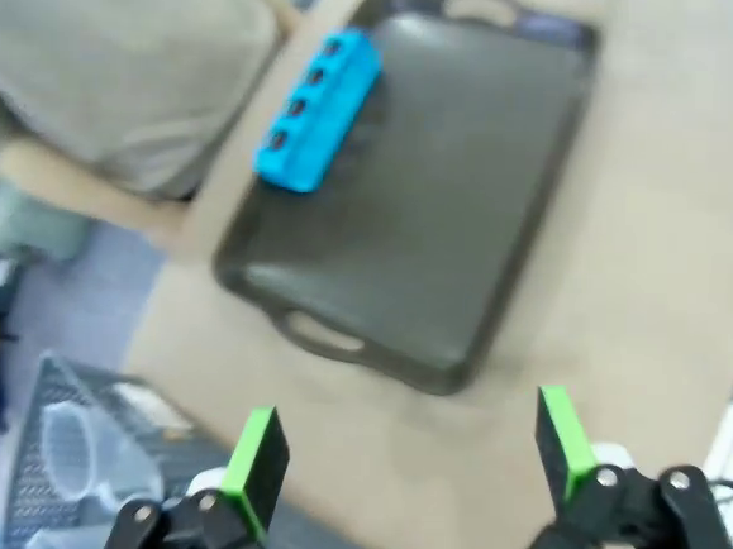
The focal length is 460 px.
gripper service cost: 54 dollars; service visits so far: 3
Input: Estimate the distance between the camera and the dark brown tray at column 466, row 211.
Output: 0.402 m
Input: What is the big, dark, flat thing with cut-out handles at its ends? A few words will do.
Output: A dark serving tray
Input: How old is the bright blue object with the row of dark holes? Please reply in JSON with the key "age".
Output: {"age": "can't tell from the photo"}
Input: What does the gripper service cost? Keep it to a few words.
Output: 54 dollars
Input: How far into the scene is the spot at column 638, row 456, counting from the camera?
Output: 0.305 m
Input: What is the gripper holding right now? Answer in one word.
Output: Nothing
